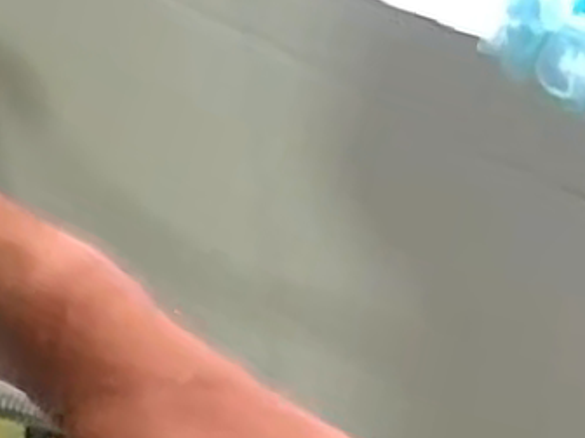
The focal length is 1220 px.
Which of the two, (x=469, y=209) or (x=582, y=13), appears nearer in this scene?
(x=582, y=13)

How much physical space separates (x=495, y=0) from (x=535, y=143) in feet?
0.332

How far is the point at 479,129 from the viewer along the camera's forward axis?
31.41 inches

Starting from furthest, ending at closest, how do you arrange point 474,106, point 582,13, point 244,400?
point 474,106 > point 582,13 > point 244,400

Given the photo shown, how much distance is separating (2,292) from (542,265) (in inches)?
21.66

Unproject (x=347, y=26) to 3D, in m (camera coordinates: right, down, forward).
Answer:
(0.039, -0.136, 0.851)

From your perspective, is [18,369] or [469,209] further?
[469,209]

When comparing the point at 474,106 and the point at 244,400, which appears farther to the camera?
the point at 474,106

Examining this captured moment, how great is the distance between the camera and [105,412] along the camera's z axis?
342 mm

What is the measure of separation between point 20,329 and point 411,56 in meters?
0.503

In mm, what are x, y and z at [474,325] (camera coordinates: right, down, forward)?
(137, 80, 929)

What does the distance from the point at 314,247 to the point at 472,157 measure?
0.231 m

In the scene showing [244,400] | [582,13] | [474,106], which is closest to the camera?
[244,400]

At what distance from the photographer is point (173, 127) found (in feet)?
3.609

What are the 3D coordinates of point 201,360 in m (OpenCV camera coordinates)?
(-0.027, 0.041, 0.359)

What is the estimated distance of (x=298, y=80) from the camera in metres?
0.933

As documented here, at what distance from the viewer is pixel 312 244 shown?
1.020m

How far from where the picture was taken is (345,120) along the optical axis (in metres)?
0.914

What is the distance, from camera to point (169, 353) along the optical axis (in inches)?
13.95

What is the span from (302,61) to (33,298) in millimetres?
591

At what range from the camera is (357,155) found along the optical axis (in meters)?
0.926

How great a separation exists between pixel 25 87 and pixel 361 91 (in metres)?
0.486

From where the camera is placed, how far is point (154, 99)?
1.106 metres
